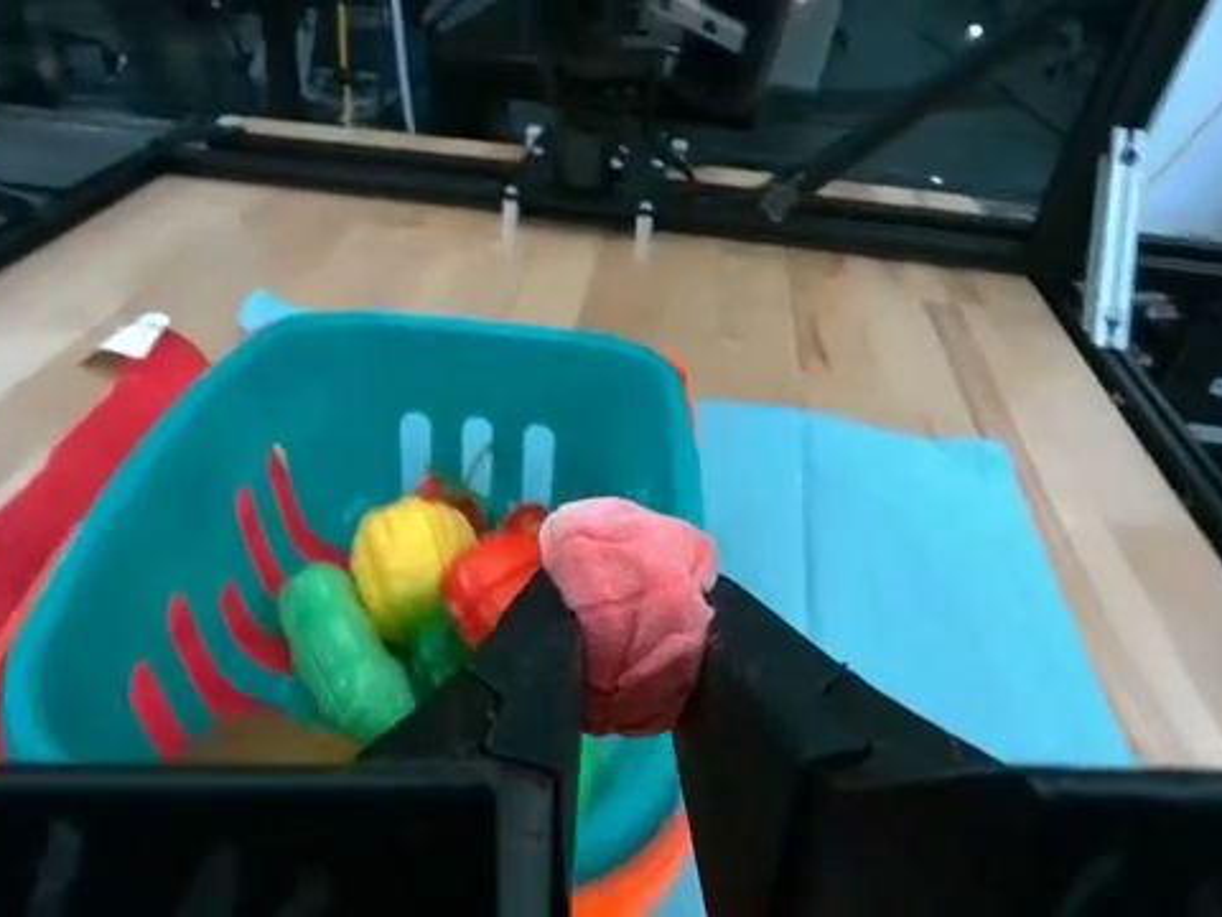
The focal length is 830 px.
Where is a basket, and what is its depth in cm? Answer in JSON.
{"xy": [388, 396], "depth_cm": 34.7}
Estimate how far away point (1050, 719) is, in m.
0.304
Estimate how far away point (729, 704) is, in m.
0.074
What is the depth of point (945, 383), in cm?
50.5
